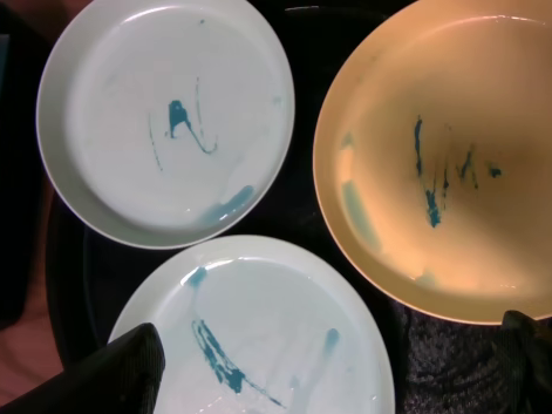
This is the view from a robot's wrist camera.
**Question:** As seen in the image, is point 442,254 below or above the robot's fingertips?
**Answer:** In the image, point 442,254 is above the robot's fingertips.

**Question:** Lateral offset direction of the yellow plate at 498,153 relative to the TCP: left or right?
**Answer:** right

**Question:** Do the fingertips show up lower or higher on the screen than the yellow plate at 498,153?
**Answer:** The fingertips are lower in the camera image.

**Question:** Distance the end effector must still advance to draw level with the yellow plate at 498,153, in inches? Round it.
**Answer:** About 5 inches along the axis.

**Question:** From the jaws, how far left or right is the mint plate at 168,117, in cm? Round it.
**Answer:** Roughly 11 centimeters left for the mint plate at 168,117.

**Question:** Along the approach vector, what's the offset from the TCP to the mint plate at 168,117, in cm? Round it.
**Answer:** Roughly 21 centimeters ahead of the tips.

